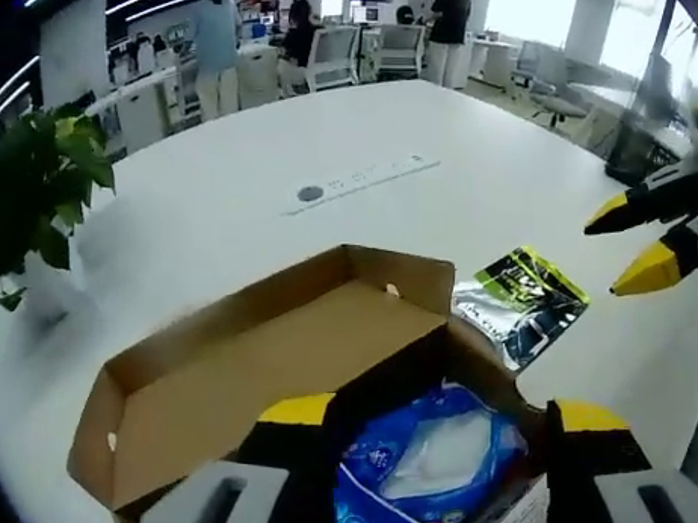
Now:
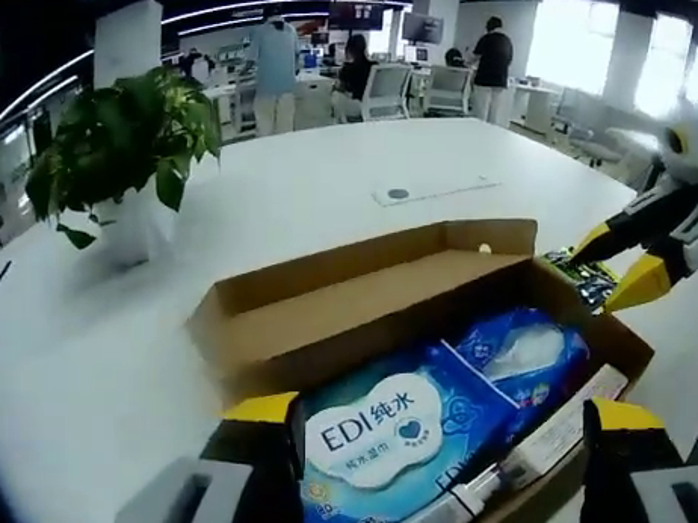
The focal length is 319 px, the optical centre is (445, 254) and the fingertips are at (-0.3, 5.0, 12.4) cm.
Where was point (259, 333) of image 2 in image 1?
[143, 440]
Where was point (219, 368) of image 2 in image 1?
[105, 503]
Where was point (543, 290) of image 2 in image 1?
[465, 365]
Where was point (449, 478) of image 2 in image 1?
out of view
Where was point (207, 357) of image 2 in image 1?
[91, 490]
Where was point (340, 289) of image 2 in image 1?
[237, 347]
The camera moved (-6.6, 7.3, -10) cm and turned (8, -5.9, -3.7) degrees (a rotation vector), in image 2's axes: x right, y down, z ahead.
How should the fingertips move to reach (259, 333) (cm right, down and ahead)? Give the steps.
In image 1: (143, 440)
Lens distortion: too large to triangulate
Depth by eye ~ 22.1 cm
Right of the camera ~ -15.1 cm
Down from the camera ~ 6.3 cm
Offset = (right, down, depth) - fingertips = (-15.1, 6.3, 22.1) - (-0.3, 5.0, 12.4) = (-14.8, 1.3, 9.7) cm
Would the fingertips close on that exact spot? no
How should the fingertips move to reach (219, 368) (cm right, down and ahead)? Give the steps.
In image 1: (105, 503)
Lens distortion: too large to triangulate
Depth by eye ~ 16.3 cm
Right of the camera ~ -15.0 cm
Down from the camera ~ 7.5 cm
Offset = (right, down, depth) - fingertips = (-15.0, 7.5, 16.3) - (-0.3, 5.0, 12.4) = (-14.7, 2.5, 3.9) cm
Would the fingertips close on that exact spot? no
